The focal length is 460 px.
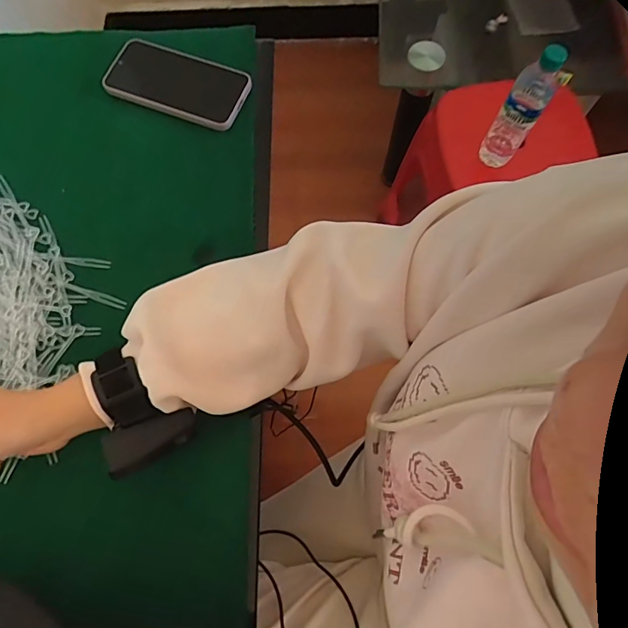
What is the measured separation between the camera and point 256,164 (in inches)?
19.50

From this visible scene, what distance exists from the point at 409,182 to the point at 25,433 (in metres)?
0.95

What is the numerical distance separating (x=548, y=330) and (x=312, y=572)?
44.4 centimetres

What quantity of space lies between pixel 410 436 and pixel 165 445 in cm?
18.7

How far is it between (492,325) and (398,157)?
1.05 metres

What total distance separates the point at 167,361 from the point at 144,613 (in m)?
0.26

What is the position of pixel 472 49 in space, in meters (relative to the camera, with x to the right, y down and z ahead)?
(0.338, -0.563, 0.971)

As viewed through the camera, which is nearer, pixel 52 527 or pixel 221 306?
pixel 221 306

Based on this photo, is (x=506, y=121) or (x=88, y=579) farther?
(x=506, y=121)

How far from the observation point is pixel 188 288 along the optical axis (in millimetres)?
385

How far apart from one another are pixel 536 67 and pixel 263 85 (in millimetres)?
404

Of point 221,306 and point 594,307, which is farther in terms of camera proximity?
point 221,306

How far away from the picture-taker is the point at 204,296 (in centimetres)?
37.8

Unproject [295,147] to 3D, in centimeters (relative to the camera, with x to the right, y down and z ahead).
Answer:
(-6.7, -60.3, 165.6)

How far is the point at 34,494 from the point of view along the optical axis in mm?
419

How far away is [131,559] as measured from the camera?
1.448 feet

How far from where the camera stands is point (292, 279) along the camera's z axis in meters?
0.37

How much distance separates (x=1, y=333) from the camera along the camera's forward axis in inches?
17.03

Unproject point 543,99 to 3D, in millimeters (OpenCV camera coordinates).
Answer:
(355, -332, 706)

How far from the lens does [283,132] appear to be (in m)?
1.61

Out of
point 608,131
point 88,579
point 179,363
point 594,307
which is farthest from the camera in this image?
point 608,131

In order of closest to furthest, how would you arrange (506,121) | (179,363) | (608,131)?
(179,363) → (506,121) → (608,131)

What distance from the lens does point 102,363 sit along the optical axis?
0.37m
